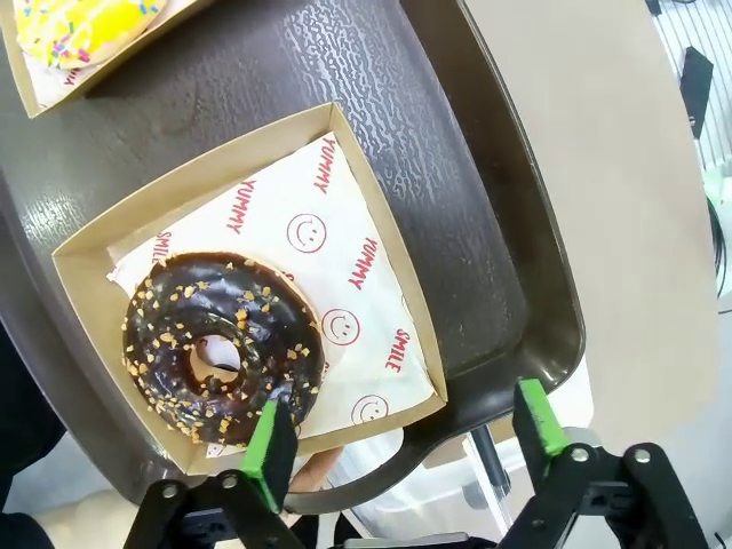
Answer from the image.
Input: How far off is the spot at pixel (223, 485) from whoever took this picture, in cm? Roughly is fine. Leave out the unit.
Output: 9
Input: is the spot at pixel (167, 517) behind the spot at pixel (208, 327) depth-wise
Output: No
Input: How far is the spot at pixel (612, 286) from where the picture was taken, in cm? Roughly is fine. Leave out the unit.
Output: 42
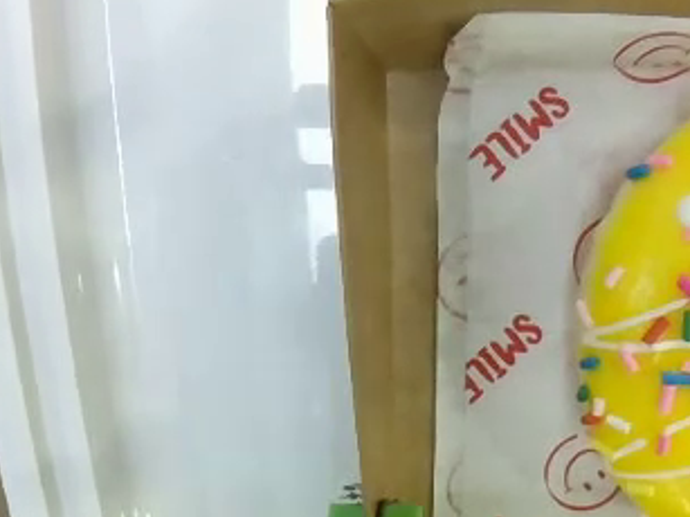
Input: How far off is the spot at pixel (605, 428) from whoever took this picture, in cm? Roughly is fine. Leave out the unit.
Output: 13
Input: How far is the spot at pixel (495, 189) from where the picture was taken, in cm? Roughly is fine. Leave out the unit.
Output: 15
